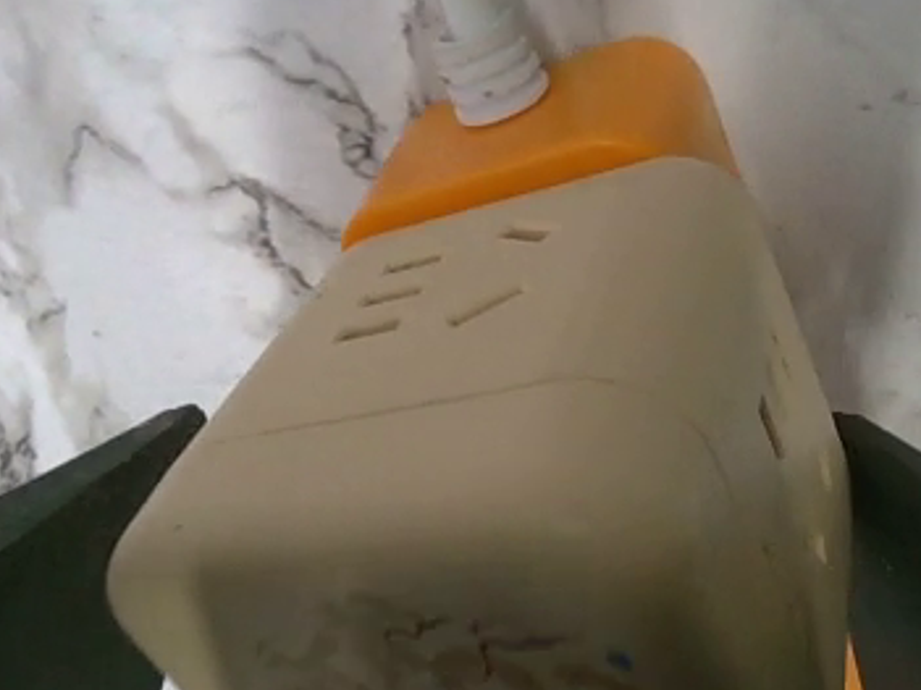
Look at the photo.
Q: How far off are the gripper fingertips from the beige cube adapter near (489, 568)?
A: 75 mm from the fingertips.
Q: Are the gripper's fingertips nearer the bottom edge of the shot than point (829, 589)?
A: No.
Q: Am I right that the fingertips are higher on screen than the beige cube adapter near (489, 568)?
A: Yes.
